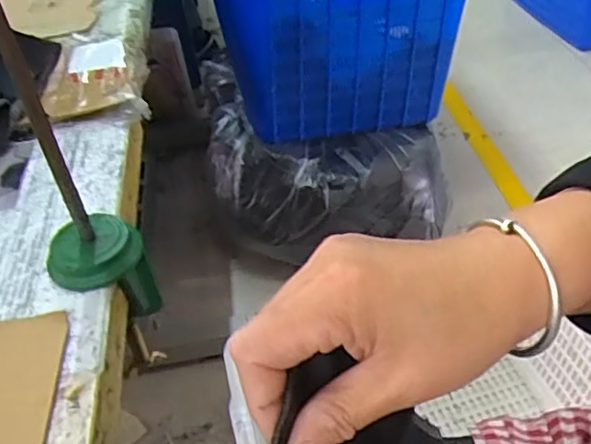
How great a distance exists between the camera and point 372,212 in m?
1.234

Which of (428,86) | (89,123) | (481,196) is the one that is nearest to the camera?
(89,123)

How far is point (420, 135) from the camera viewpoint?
1303 millimetres

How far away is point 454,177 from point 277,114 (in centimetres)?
58.2

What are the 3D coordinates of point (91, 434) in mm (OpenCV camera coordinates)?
(-108, 112, 319)

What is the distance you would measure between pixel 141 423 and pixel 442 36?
3.108 ft

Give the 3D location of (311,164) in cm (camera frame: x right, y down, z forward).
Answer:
(3.2, -11.5, 120.8)

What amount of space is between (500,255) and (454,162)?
1446 millimetres

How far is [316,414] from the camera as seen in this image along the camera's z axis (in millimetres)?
238

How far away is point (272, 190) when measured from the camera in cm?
121.1

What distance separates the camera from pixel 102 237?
1.322ft

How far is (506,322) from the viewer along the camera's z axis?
9.20 inches

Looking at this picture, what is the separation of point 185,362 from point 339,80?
64.5 centimetres

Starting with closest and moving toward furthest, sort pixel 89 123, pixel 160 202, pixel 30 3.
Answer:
pixel 89 123 → pixel 30 3 → pixel 160 202

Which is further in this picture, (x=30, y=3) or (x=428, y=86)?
(x=428, y=86)

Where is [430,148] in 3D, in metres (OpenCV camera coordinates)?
(0.291, -0.159, 1.299)

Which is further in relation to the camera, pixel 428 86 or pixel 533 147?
pixel 533 147

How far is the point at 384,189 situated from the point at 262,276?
38.8 cm

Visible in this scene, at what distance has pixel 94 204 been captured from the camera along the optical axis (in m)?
0.459

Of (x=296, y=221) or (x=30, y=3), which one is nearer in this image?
(x=30, y=3)

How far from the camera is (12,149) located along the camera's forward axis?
0.516m

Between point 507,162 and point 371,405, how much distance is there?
5.004 feet

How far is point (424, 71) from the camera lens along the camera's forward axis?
123.0 centimetres
